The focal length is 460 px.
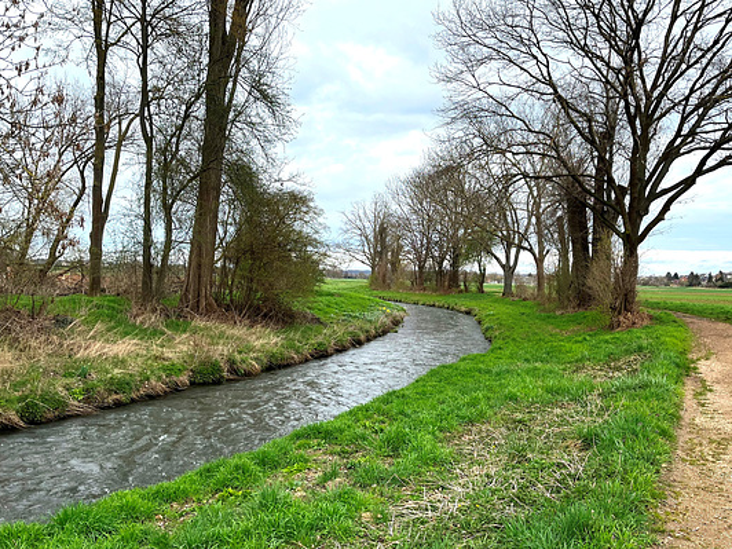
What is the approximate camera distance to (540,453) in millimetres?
4912

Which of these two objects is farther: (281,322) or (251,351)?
(281,322)

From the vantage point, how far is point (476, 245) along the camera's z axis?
35.3 meters

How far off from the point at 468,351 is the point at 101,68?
1477 centimetres

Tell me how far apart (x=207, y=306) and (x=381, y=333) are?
7478mm

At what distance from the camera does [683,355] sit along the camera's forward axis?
373 inches

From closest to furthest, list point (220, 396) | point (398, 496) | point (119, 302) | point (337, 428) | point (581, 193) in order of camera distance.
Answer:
point (398, 496)
point (337, 428)
point (220, 396)
point (119, 302)
point (581, 193)

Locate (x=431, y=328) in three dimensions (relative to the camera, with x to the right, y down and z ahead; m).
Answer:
(3.13, 2.55, 21.97)

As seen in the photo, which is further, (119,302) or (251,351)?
(119,302)

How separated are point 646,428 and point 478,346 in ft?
38.1

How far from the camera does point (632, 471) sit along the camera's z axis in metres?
4.13

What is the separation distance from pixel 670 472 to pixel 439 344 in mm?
12776

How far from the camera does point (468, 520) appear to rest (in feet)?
12.1

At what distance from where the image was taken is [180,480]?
5334 millimetres

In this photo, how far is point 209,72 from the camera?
1509cm

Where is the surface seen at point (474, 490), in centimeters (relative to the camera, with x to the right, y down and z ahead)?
(99, 198, 421)

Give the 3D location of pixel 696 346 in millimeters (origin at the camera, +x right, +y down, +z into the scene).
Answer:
(7984, 1726, 10850)

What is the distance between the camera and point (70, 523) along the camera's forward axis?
4381 mm

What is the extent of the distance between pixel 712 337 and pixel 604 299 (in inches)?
142

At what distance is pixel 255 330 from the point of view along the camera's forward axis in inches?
567

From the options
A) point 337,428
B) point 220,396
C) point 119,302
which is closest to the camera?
point 337,428

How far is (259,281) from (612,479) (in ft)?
45.0

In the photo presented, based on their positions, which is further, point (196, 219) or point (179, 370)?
point (196, 219)
